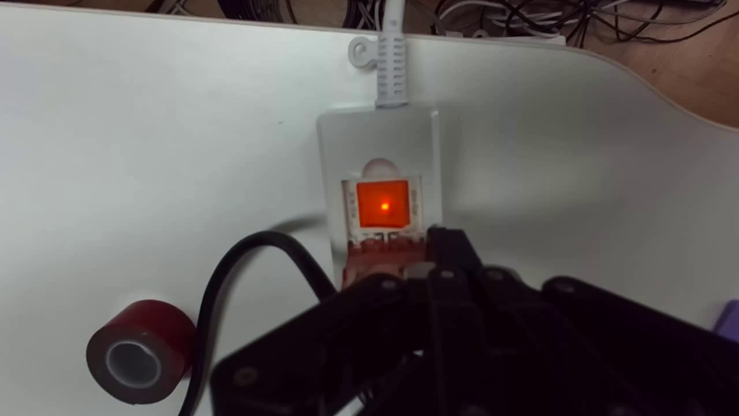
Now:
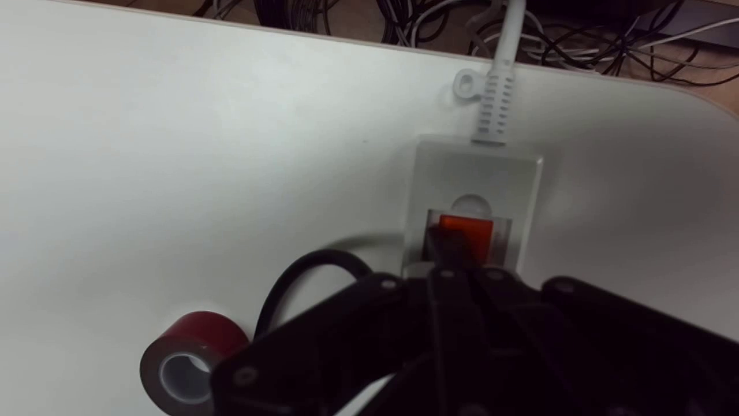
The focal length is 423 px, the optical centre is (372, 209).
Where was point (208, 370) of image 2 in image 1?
[153, 355]
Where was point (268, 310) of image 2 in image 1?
[211, 294]
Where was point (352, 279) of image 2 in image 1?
[289, 259]
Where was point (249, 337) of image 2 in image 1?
[194, 322]
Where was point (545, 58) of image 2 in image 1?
[509, 24]
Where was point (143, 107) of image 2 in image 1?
[61, 104]
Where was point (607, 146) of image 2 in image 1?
[513, 110]
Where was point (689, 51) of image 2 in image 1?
[653, 8]
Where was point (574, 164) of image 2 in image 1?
[484, 130]
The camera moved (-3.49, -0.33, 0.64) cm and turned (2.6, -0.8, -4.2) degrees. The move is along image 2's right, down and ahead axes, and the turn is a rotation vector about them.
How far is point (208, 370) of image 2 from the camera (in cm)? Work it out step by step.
Same point in image 1: (153, 355)
Lens distortion: small
Corrected for the turn = (153, 355) rotated by (-2.6, 0.8, 4.2) degrees = (146, 359)
Shift in x = 146 - 208 = -62 px
Pixels from centre = 146 - 372 = -226 px
Depth = (focal length × move right - pixels from centre × move ahead) / shift = (423 × (-3.49) - (-226) × 0.64) / (-62) = (-1476.27 - (-144.64)) / (-62) = -1331.63 / (-62) = 21.5 cm
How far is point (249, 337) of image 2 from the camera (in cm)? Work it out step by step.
Same point in image 1: (194, 322)
Lens distortion: small
Corrected for the turn = (194, 322) rotated by (-2.6, 0.8, 4.2) degrees = (190, 329)
Shift in x = 190 - 249 = -59 px
Pixels from centre = 190 - 372 = -182 px
Depth = (focal length × move right - pixels from centre × move ahead) / shift = (423 × (-3.49) - (-182) × 0.64) / (-59) = (-1476.27 - (-116.48)) / (-59) = -1359.79 / (-59) = 23.0 cm
